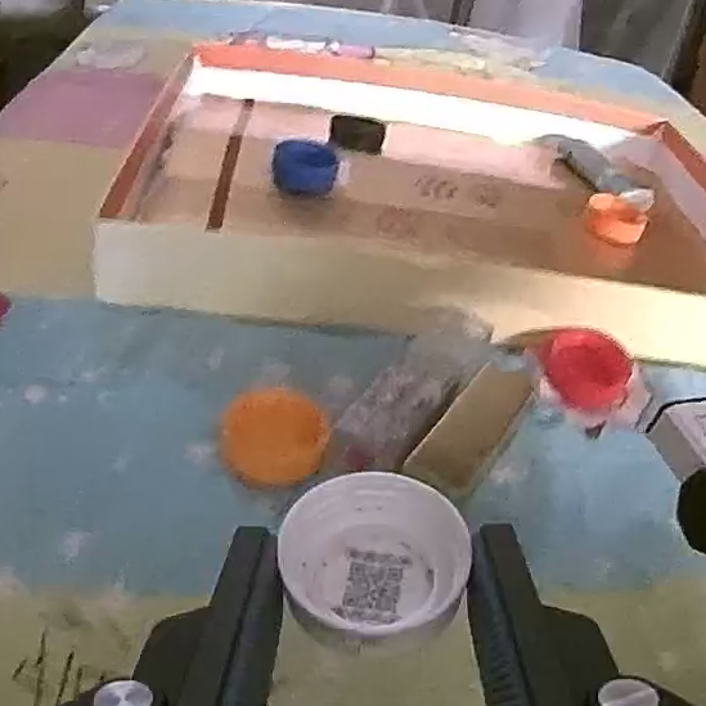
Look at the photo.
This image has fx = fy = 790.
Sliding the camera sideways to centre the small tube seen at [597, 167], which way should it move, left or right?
right
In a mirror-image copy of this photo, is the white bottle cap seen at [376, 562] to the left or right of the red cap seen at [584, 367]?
right
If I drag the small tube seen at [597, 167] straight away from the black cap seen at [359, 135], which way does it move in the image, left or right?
right
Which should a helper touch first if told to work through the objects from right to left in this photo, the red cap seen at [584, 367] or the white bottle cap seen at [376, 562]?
the red cap
